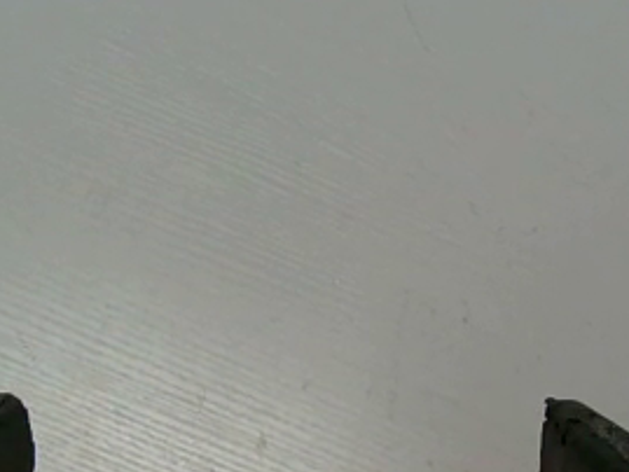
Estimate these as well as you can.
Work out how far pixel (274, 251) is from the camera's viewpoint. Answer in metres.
approx. 0.423 metres

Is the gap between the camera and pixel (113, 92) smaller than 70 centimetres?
yep

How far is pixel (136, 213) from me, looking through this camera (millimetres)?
approx. 407 millimetres

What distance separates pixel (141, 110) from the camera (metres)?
approx. 0.424 metres

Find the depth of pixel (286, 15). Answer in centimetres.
approx. 46.9 centimetres

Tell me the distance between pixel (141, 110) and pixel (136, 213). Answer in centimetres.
approx. 5.0 centimetres

